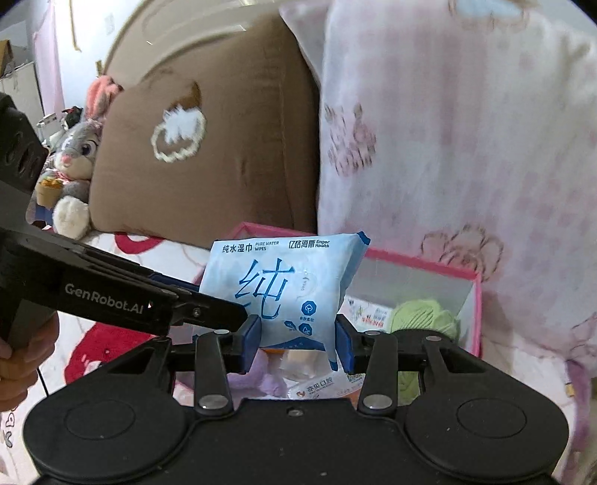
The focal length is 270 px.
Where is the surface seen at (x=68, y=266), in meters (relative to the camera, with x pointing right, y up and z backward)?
(-0.083, -0.003, -0.077)

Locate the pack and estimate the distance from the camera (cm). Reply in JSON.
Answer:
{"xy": [283, 287], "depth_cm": 14.8}

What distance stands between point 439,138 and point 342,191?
4.85 inches

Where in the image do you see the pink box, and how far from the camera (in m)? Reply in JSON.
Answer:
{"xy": [474, 309], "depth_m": 0.220}

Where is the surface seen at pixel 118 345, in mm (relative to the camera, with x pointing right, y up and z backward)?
(-282, -138, -366)

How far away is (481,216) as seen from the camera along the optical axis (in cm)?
22.6

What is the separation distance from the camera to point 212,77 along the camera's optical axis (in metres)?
0.308

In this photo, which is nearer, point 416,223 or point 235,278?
point 235,278

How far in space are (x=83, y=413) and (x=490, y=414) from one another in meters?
0.093

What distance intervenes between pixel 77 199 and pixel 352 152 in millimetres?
701

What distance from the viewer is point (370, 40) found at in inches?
7.47

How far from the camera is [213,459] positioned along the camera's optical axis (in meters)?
0.041

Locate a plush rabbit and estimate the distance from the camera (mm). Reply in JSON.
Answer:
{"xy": [78, 157], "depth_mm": 563}

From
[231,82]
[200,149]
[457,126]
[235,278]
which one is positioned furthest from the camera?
[200,149]

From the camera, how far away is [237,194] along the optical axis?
0.357m

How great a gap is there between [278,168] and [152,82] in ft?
1.253

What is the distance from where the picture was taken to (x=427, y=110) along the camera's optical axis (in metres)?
0.202

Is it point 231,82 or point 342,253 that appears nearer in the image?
point 342,253

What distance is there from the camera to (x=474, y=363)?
68mm

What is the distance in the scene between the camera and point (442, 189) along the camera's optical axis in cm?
23.6
